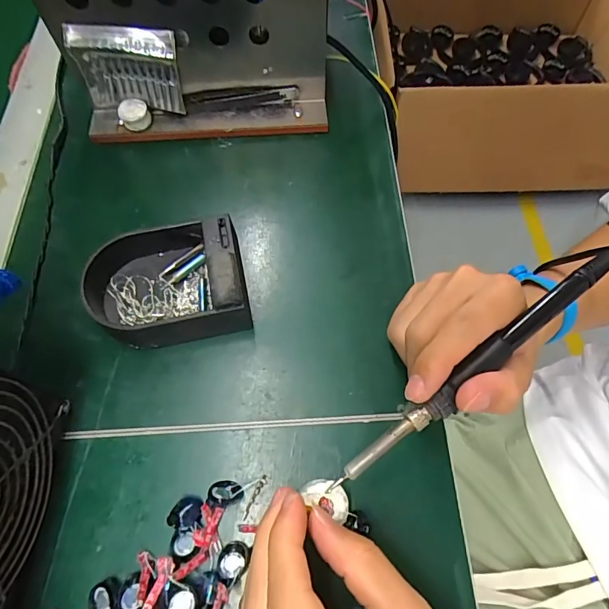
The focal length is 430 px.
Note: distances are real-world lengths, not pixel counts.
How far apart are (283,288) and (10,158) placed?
258mm

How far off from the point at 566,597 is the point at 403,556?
0.188 m

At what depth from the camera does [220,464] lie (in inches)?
10.41

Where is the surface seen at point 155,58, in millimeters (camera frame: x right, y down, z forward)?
(-110, -183, 325)

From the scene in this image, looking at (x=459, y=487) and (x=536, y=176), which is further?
(x=536, y=176)

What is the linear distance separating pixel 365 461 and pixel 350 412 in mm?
51

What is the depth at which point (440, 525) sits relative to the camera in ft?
0.845

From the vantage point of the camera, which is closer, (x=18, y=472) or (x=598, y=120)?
(x=18, y=472)

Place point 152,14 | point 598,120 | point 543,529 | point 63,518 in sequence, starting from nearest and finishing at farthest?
point 63,518, point 152,14, point 543,529, point 598,120

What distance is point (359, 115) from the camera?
0.386 metres

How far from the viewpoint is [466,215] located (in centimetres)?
124.4

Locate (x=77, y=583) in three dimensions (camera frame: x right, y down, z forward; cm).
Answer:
(-12.0, 14.8, 23.9)

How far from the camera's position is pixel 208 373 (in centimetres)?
28.8

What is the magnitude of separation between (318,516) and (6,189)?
1.125 feet

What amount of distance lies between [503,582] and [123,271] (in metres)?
0.378

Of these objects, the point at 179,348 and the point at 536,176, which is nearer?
the point at 179,348

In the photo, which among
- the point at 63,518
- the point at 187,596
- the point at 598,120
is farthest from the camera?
the point at 598,120

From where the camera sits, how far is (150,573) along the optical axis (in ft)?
0.774

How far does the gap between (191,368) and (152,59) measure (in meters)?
0.230

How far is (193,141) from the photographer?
0.372 m

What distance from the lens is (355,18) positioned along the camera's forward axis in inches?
17.49

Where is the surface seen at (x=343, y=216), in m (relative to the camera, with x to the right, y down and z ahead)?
(0.031, -0.069, 0.338)

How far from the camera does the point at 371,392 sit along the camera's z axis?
28.2 cm
